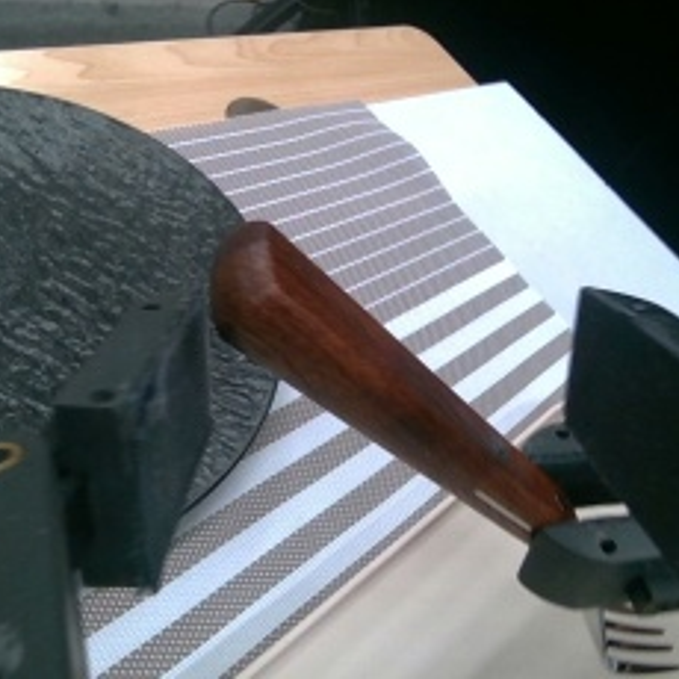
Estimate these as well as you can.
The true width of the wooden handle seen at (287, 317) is 0.6 in.
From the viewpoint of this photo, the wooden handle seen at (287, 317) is 3.1 in away.
